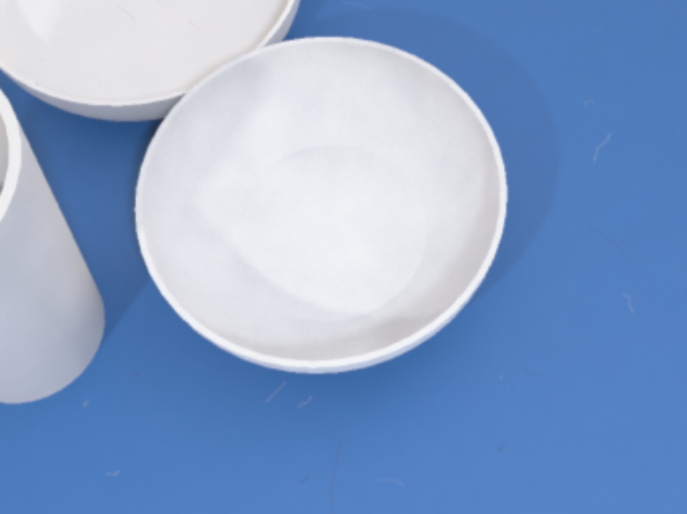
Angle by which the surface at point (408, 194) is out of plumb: 89 deg
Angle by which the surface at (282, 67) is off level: 74 deg
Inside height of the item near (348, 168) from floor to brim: 3.2cm
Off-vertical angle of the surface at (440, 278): 54 deg
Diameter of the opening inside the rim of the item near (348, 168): 12.1cm
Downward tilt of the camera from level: 66 deg
